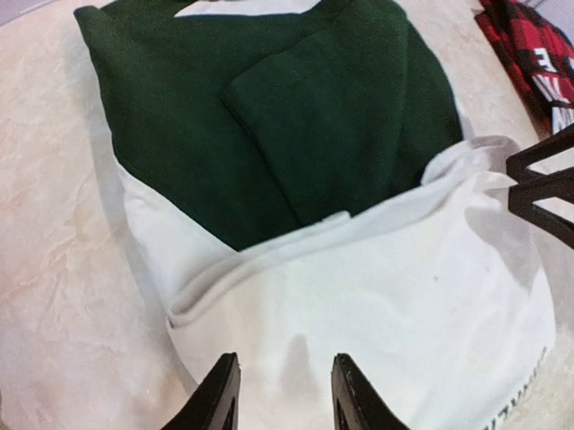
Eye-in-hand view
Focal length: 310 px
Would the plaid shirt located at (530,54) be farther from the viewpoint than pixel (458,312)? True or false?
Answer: true
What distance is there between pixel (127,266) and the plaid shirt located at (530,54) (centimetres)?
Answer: 45.1cm
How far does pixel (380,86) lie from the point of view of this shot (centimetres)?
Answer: 18.7cm
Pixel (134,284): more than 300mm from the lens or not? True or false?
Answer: false
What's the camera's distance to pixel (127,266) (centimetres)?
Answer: 15.0cm
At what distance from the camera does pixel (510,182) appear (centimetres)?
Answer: 17.3cm
